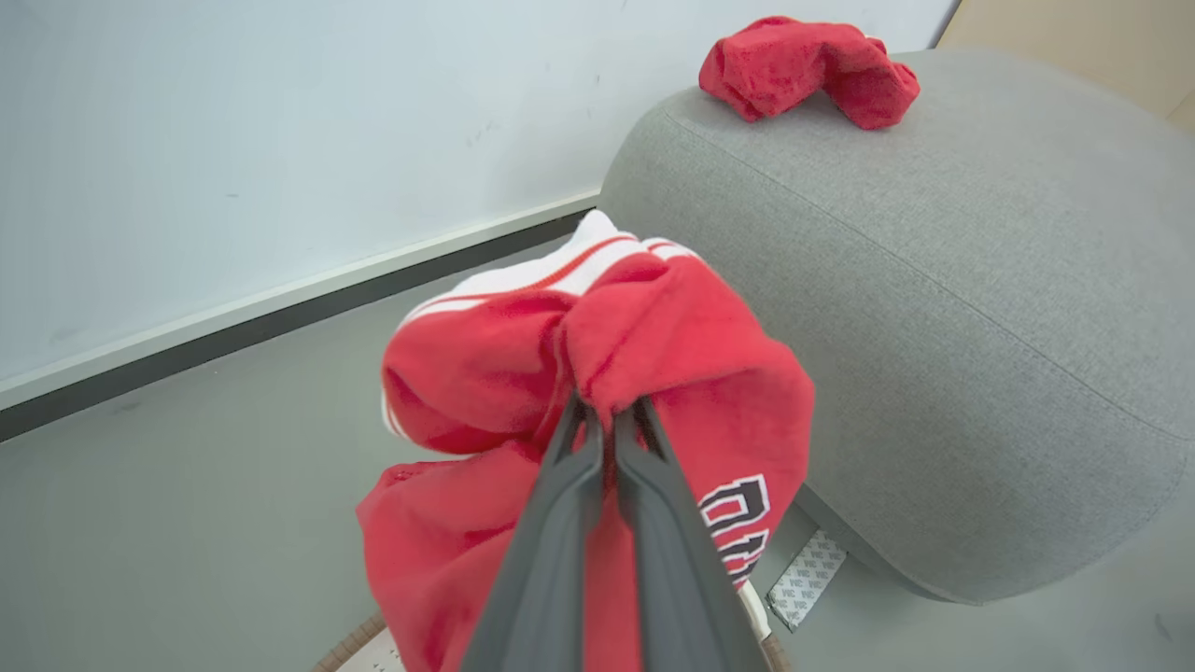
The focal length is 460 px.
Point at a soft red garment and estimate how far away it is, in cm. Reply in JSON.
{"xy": [781, 59], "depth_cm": 36.9}
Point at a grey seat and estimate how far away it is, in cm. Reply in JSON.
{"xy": [956, 248], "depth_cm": 33.0}
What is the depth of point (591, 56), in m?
0.63
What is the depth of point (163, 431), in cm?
48.8
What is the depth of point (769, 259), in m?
0.39
